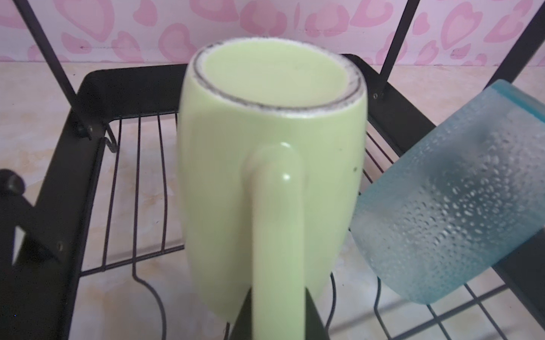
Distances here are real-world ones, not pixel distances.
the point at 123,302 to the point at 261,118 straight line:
177 mm
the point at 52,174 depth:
153 mm
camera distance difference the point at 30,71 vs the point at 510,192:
224 mm
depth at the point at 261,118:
62 mm
